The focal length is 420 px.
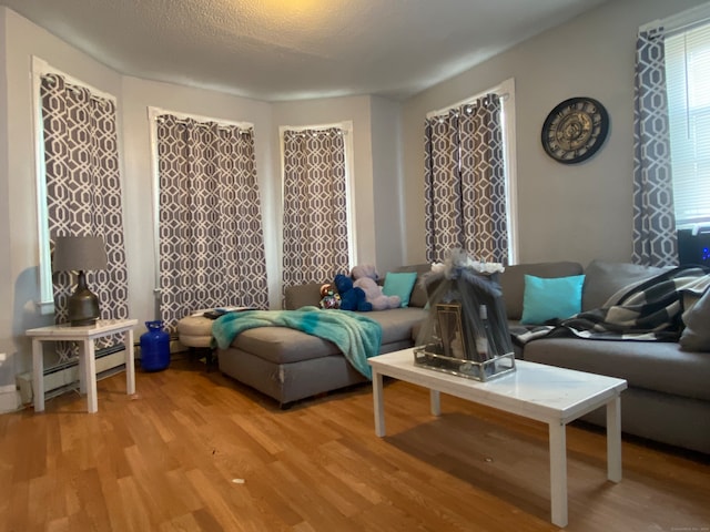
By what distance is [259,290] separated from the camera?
15.0 ft

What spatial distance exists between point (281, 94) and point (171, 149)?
129cm

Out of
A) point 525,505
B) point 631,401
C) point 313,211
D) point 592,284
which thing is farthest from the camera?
point 313,211

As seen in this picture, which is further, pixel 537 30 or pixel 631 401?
pixel 537 30

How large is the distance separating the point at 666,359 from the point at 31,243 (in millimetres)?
3886

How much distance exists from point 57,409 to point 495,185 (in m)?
3.77

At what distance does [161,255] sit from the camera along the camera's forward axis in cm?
409

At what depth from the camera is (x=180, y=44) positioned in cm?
339

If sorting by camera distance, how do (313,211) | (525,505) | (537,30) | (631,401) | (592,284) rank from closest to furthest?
(525,505), (631,401), (592,284), (537,30), (313,211)

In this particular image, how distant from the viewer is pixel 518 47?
3.60 metres

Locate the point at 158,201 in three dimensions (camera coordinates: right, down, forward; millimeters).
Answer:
(-1927, -635, 4133)

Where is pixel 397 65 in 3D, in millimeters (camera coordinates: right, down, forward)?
(398, -1865, 3934)

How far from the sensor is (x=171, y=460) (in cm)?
203

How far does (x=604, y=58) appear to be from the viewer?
120 inches

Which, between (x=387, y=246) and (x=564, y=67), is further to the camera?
(x=387, y=246)

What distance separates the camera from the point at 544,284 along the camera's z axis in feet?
9.67

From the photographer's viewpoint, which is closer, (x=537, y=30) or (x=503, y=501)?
(x=503, y=501)

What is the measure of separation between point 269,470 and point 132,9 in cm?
307

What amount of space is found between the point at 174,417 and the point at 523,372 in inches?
81.3

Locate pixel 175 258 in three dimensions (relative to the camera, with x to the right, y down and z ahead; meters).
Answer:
(-1.75, -0.07, 4.13)

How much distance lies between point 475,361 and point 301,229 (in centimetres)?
322

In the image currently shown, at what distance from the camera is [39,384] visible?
2793mm

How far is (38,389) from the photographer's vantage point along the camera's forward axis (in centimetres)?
279
